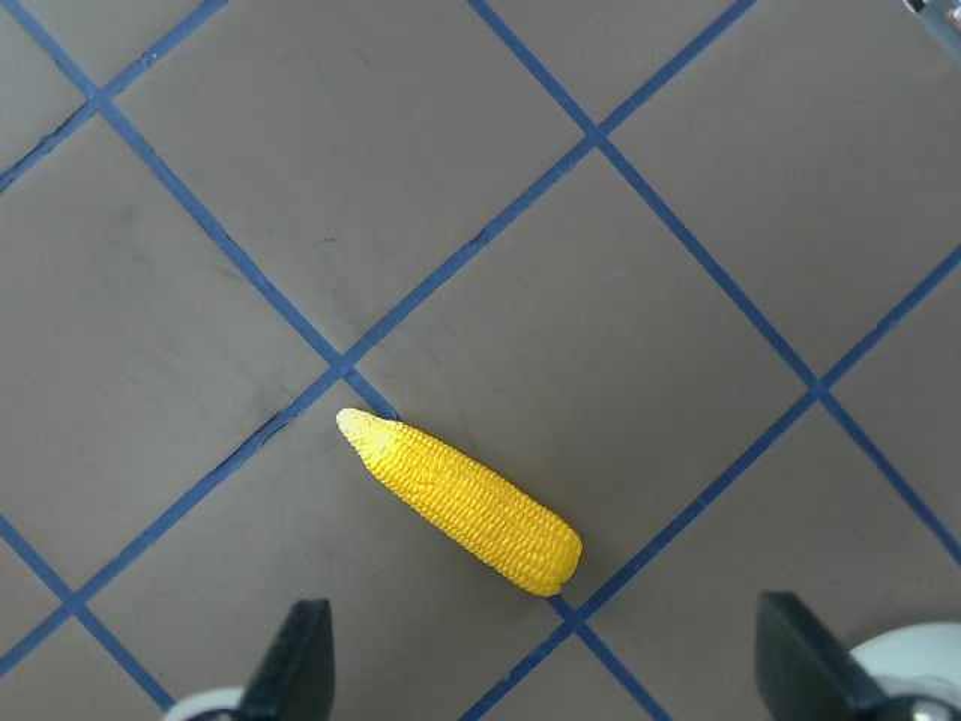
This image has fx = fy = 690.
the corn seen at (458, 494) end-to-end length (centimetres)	18.2
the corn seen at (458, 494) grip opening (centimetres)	4.8
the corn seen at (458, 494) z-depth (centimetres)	43.8
